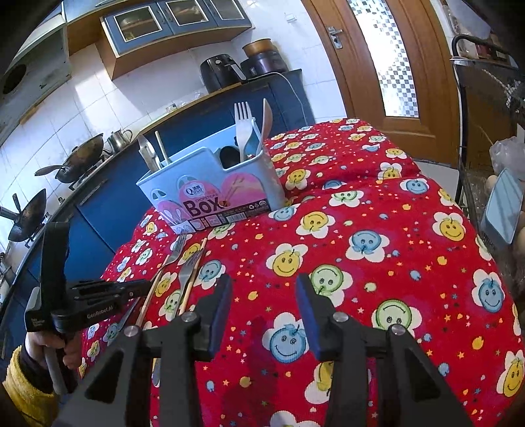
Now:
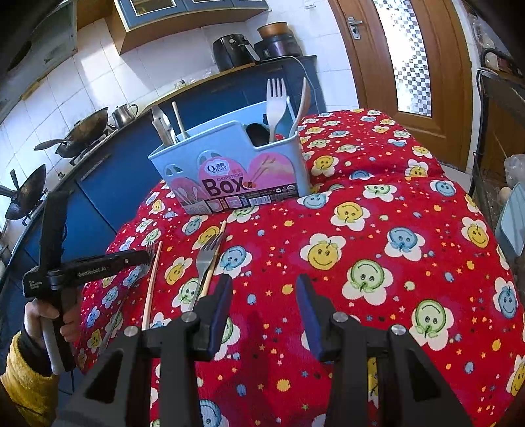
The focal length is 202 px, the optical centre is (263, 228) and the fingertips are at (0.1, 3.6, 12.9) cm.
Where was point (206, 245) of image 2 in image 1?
[188, 260]
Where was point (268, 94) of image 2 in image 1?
[236, 117]
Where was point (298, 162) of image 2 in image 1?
[267, 179]
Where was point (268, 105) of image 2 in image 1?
[237, 128]
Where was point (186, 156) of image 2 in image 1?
[167, 181]
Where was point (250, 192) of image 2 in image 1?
[226, 211]
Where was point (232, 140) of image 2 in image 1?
[204, 164]
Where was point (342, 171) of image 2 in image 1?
[314, 183]
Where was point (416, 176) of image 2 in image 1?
[389, 178]
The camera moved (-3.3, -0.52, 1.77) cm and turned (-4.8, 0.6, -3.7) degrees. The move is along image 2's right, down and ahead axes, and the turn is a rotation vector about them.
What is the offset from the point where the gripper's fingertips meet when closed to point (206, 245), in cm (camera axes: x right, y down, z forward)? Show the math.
Match in image 1: (188, 260)
Lens distortion: too large to triangulate
Estimated depth: about 21.6 cm
Right of the camera: about -6.3 cm
Down from the camera: about 1.9 cm
Offset = (right, down, depth) - fingertips = (-6.3, 1.9, 21.6) - (0.1, 3.6, 12.9) = (-6.4, -1.7, 8.7) cm
Is that point where the fingertips would close? no
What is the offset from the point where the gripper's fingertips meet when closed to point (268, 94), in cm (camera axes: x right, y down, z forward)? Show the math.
Match in image 1: (236, 117)
Lens distortion: too large to triangulate
Estimated depth: about 19.9 cm
Right of the camera: about 0.6 cm
Down from the camera: about -15.7 cm
Offset = (right, down, depth) - fingertips = (0.6, -15.7, 19.9) - (0.1, 3.6, 12.9) = (0.5, -19.3, 7.0) cm
Is that point where the fingertips would close? no
